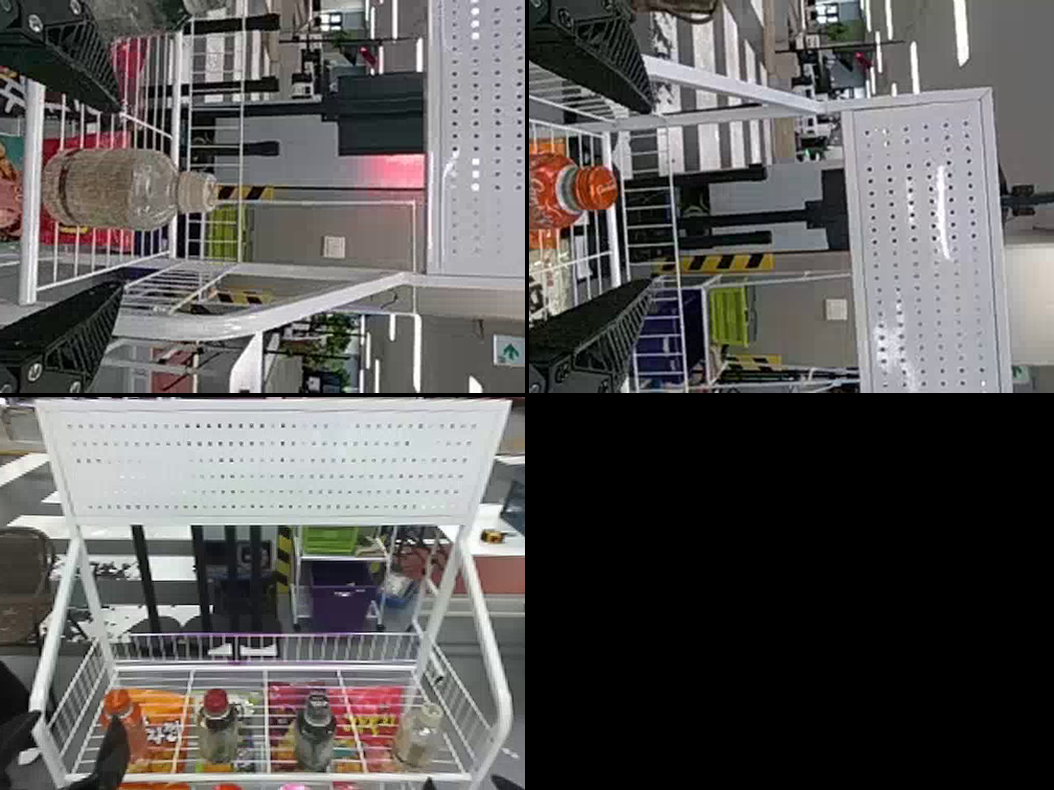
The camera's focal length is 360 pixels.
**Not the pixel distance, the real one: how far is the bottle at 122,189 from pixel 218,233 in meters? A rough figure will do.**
Approx. 1.6 meters.

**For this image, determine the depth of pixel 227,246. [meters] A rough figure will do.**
Approx. 1.8 meters.

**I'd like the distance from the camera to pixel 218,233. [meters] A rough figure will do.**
Approx. 1.8 meters.

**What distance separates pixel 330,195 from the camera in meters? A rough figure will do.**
Approx. 2.1 meters.

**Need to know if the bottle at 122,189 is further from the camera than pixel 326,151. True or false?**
False.

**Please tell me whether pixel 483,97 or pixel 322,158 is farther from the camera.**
Pixel 322,158.

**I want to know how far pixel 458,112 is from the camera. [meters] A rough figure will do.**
Approx. 0.4 meters.

